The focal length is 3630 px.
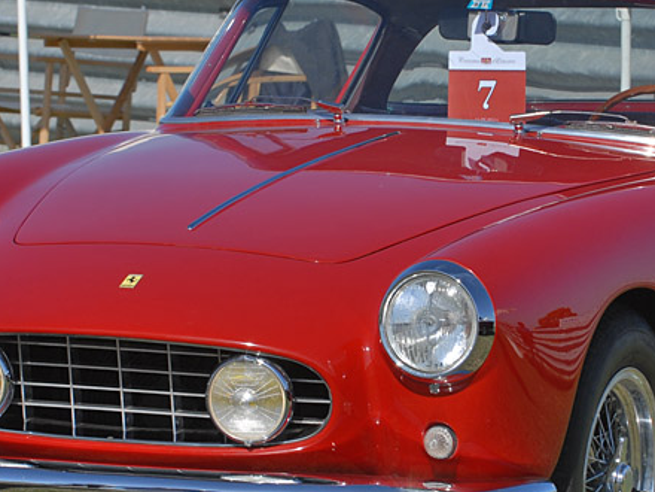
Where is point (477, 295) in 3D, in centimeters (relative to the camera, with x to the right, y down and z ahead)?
(29, 10, 696)

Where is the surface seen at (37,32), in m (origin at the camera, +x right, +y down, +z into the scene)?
(-1.73, -1.28, 21.81)

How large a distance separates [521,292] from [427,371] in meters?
0.25

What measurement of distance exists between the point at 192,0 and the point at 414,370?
47.2ft

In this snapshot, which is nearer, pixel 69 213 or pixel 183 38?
pixel 69 213

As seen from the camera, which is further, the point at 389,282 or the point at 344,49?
the point at 344,49

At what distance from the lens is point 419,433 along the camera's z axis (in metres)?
6.99

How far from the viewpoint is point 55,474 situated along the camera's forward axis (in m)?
7.22

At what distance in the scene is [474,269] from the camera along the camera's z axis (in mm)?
7027

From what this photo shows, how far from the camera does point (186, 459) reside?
23.6 feet

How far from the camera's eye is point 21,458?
742cm

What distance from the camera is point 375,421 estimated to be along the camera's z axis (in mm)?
7025

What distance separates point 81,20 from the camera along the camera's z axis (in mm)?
20072

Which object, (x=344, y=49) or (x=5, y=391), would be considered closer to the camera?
(x=5, y=391)

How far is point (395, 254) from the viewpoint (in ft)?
23.9

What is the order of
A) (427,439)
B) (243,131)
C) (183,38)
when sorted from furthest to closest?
(183,38) → (243,131) → (427,439)

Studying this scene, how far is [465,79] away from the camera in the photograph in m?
9.28

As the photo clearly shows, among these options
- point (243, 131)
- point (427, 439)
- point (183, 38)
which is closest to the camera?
point (427, 439)

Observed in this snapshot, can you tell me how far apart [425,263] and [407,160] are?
4.56 ft

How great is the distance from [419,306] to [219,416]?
1.58ft

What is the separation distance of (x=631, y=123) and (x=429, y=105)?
66cm

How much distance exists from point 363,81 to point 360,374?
2.66 m

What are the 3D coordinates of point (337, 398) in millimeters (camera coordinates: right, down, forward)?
(19, 295, 7033)
